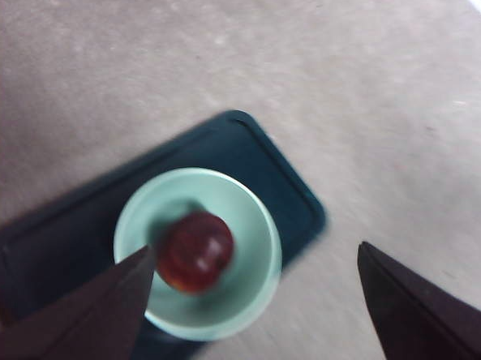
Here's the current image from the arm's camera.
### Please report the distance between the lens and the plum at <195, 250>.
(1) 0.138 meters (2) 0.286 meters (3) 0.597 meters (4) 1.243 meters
(2)

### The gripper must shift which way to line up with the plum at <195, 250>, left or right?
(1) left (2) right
(1)

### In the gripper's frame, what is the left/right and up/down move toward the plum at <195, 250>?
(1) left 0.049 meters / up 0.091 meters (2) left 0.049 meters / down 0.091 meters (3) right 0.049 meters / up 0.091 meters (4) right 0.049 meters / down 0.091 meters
(2)

